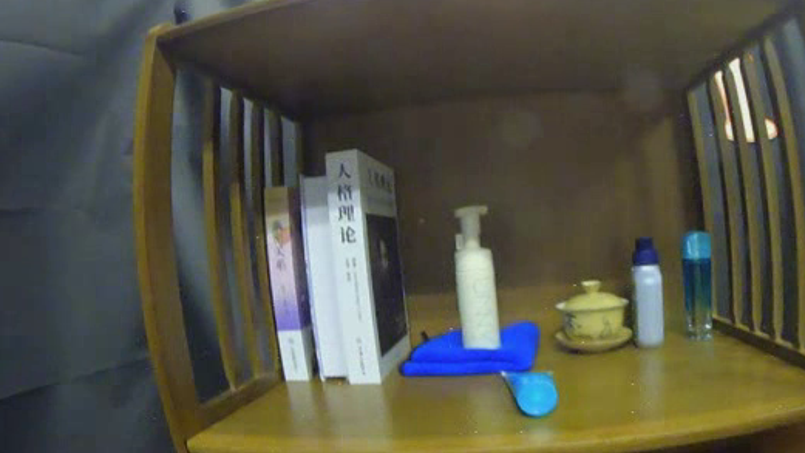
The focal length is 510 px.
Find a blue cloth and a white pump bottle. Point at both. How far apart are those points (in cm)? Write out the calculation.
Blue cloth: at (442, 361), depth ≈ 51.7 cm
White pump bottle: at (470, 255), depth ≈ 54.7 cm
Gap in the image plane ≈ 13.0 cm
Depth gap = 54.7 − 51.7 = 3.0 cm
Straight-line distance = √(gap in the image plane² + depth gap²) = √(13.0² + 3.0²) = 13.3 cm
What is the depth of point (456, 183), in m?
0.640
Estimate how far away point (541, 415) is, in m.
0.371
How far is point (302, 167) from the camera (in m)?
0.622
